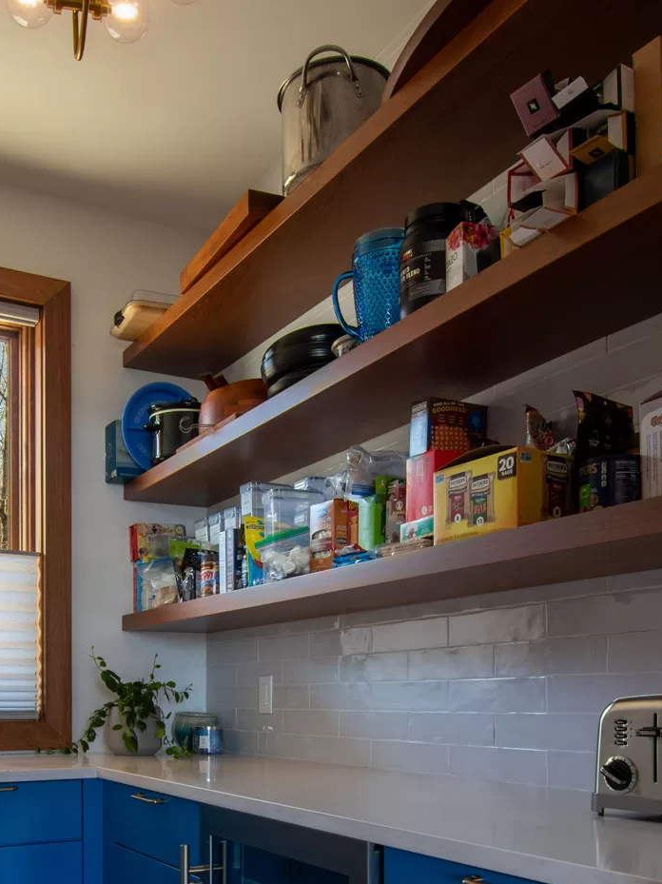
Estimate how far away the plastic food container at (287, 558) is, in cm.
236.9
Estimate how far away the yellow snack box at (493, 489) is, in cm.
155.8
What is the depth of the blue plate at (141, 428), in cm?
318.0
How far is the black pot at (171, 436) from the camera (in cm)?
301.4
